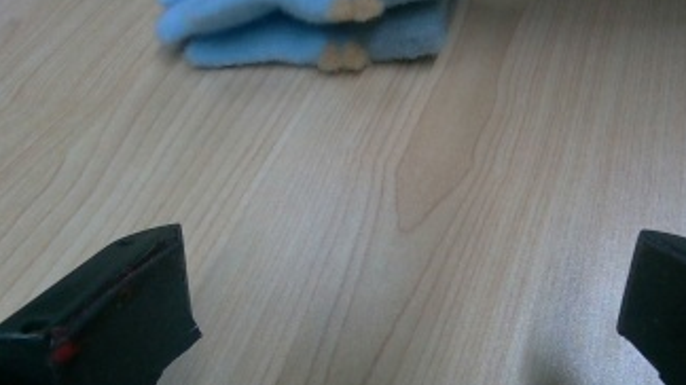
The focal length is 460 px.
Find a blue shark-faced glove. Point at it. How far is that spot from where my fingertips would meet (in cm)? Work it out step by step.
Where the fingertips would meet: pixel (403, 257), depth ≈ 11.2 cm
Blue shark-faced glove: pixel (403, 34), depth ≈ 16.5 cm
Forward = object depth − fingertip depth = 16.5 − 11.2 = 5.3 cm
Right of the fingertips ≈ 0.5 cm
Down from the fingertips ≈ -7.7 cm
Distance = √(forward² + right² + down²) = √(5.3² + 0.5² + (-7.7)²) = 9.4 cm
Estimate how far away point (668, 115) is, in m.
0.148
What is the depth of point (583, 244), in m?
0.127
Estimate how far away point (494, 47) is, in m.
0.175
